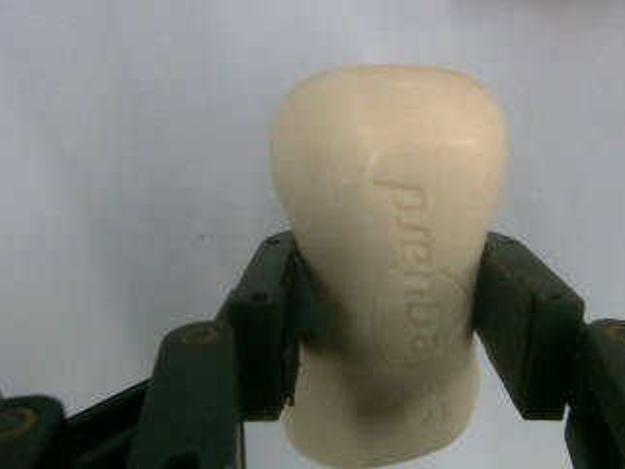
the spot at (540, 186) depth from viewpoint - 15 centimeters
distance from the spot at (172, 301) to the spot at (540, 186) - 15 centimeters
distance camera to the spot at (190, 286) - 17 centimeters
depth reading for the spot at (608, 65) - 14 centimeters
